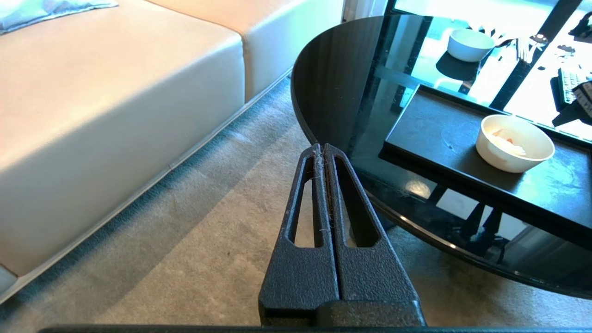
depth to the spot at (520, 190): 50 centimeters.
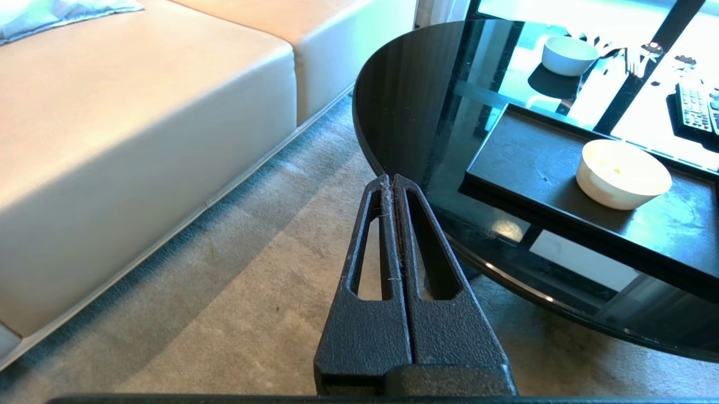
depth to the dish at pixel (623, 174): 57 centimeters.
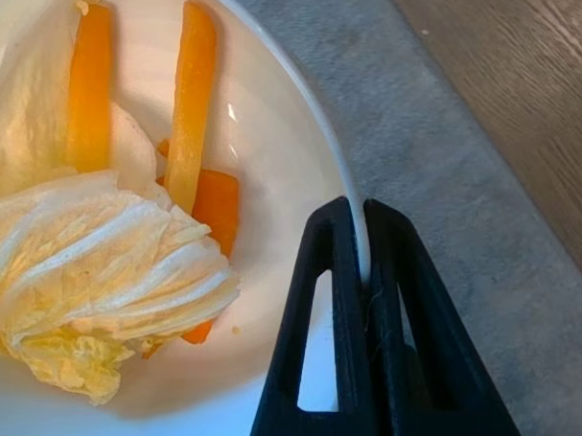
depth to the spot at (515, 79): 71 centimeters.
